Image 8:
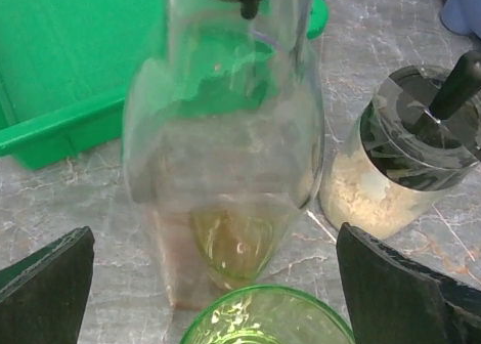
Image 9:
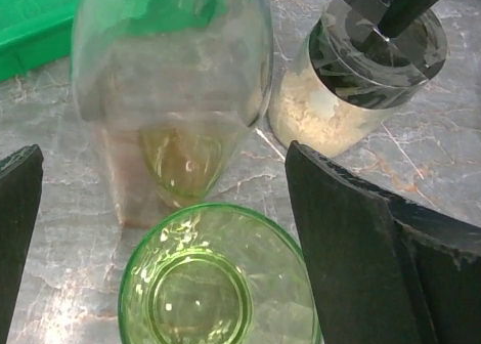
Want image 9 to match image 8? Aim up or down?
up
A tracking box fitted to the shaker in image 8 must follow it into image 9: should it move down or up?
up
